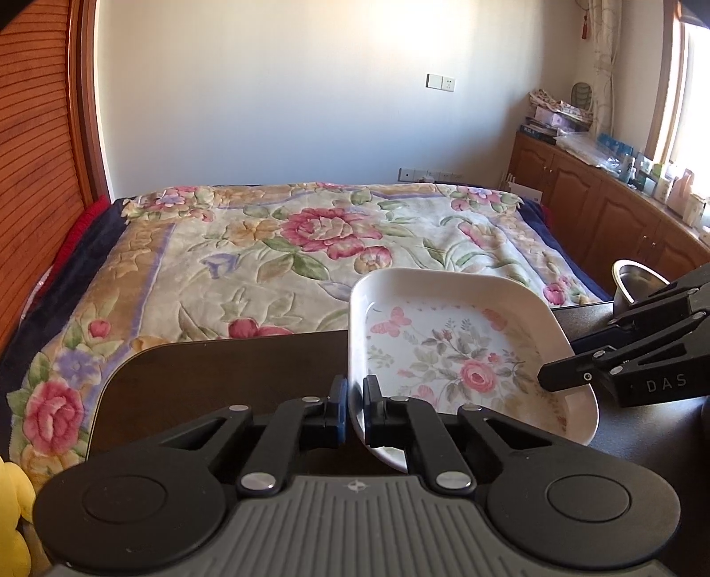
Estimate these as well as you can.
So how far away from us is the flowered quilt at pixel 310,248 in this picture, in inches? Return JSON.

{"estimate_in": 30.7}

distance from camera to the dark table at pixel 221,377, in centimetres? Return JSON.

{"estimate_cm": 17.4}

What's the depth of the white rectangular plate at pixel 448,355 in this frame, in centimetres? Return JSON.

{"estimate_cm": 19.6}

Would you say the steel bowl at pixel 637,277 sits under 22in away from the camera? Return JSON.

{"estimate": true}

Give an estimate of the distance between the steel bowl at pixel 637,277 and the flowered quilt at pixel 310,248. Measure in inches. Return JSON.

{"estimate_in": 26.6}

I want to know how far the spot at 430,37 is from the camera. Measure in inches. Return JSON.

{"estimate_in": 51.0}

